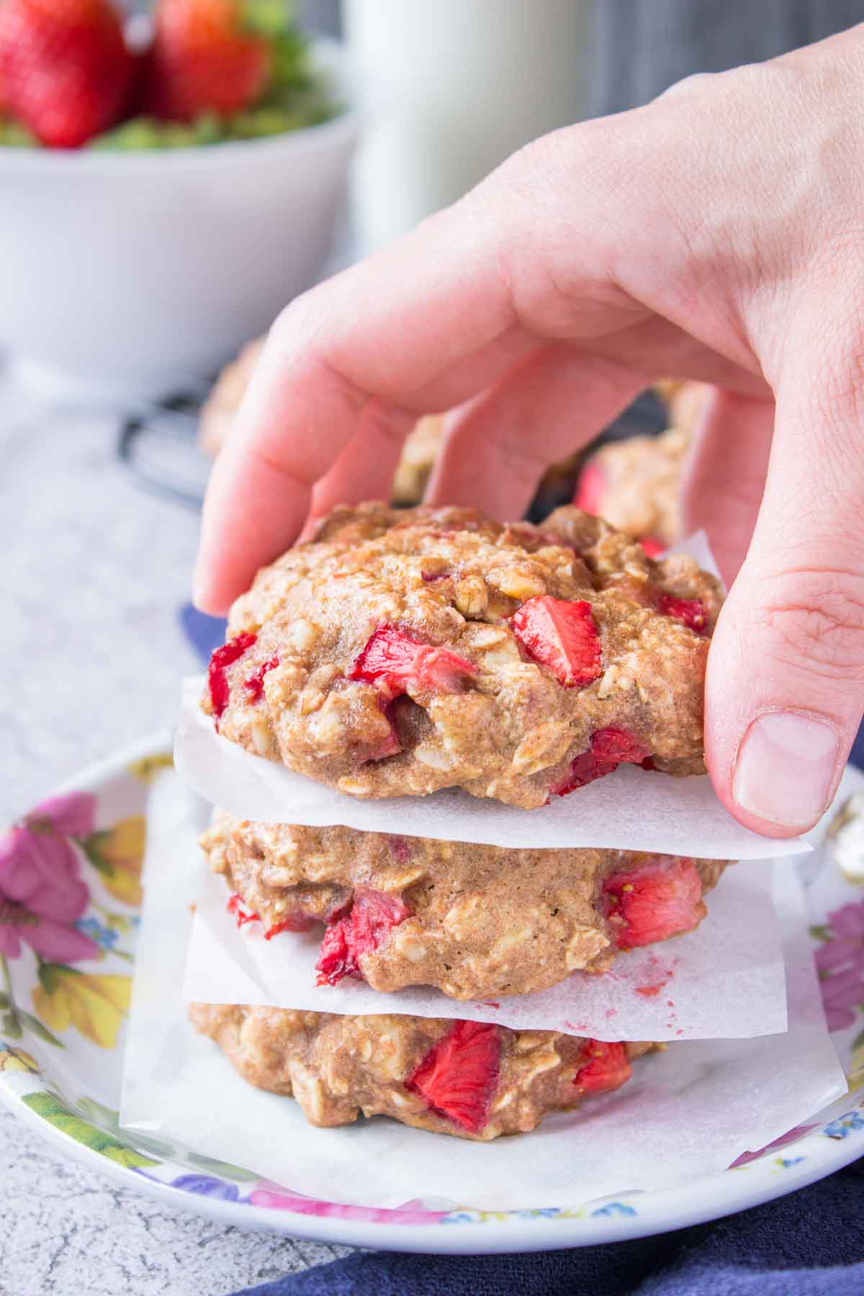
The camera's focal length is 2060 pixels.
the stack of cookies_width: 76 mm
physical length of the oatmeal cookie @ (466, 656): 71 mm
